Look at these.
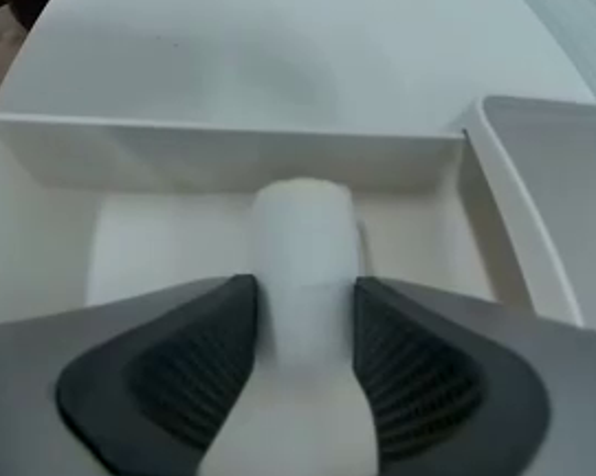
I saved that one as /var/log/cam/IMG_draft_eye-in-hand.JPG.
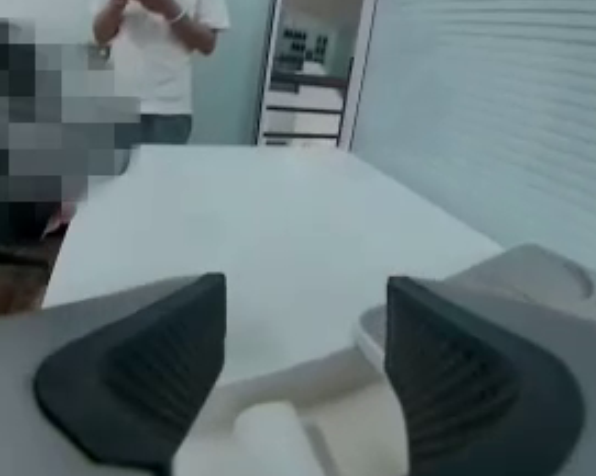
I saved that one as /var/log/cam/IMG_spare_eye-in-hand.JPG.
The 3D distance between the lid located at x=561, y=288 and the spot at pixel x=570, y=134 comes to 9.6 in.
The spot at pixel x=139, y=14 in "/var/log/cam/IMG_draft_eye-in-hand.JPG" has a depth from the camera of 7.2 in.
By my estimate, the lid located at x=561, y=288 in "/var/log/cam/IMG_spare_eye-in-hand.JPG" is 10.4 in from the camera.
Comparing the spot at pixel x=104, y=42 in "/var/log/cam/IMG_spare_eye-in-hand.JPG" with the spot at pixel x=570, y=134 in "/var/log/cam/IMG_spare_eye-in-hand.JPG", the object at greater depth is the spot at pixel x=104, y=42 in "/var/log/cam/IMG_spare_eye-in-hand.JPG".
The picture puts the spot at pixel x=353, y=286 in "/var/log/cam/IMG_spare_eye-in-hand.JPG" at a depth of 15.5 in.
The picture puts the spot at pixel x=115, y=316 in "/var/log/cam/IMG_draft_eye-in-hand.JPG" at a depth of 3.1 in.
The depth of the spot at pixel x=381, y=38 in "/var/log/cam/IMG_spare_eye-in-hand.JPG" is 26.5 in.
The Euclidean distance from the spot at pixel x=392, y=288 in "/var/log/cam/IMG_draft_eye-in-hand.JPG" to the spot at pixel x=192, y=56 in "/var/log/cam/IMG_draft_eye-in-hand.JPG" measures 7.2 in.
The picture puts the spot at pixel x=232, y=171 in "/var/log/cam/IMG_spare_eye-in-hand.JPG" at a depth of 25.2 in.
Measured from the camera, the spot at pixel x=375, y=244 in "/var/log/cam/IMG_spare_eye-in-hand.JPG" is 18.7 in away.
